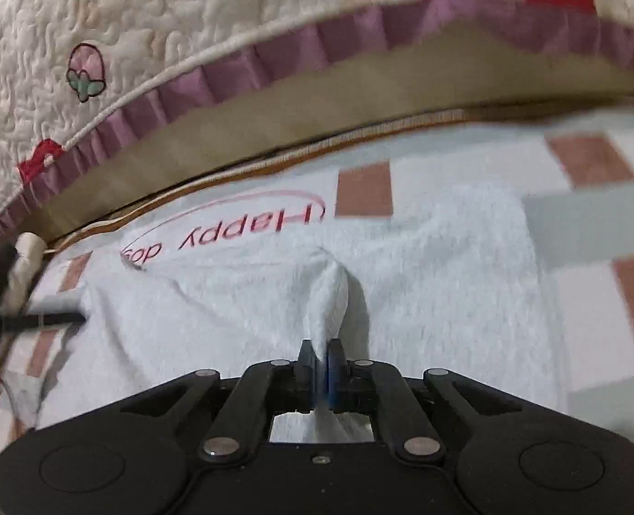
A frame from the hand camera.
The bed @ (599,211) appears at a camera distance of 153 millimetres.
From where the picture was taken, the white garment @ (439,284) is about 170 millimetres away.
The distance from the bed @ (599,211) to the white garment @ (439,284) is 117 millimetres.
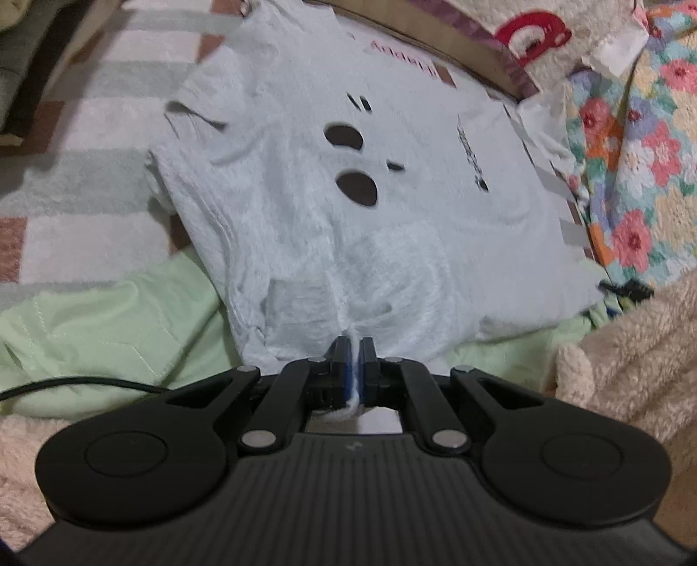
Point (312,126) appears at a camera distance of 299 millimetres.
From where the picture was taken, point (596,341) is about 173 millimetres away.
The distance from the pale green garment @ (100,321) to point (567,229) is 794 millimetres.
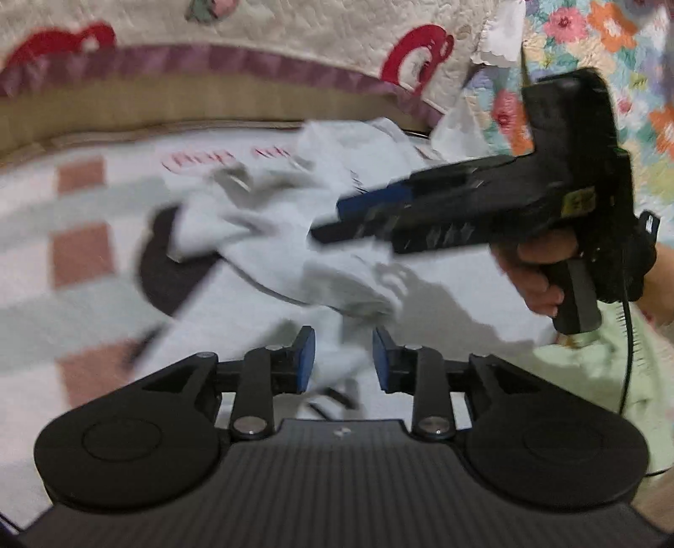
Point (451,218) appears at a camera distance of 130 millimetres.
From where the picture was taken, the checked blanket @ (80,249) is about 206 millimetres away.
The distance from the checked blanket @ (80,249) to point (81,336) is 85 millimetres.
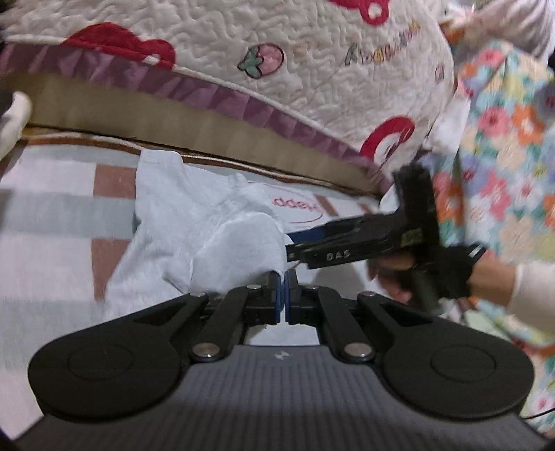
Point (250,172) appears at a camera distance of 473 millimetres.
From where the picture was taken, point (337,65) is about 388 millimetres away.
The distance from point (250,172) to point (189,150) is 124 millimetres.
